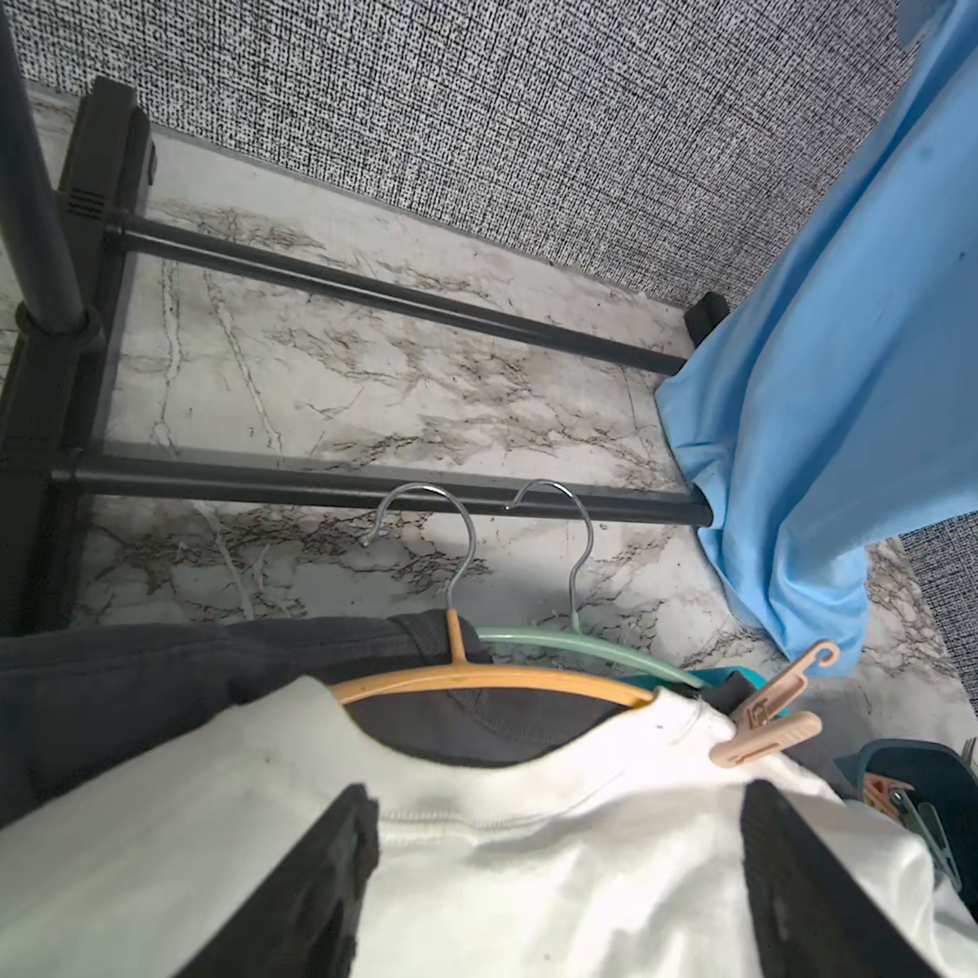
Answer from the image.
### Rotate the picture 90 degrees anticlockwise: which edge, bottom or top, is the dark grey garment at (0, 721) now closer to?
Bottom

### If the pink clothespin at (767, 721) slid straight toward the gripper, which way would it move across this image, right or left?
Left

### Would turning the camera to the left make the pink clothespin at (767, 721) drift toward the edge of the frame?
Yes

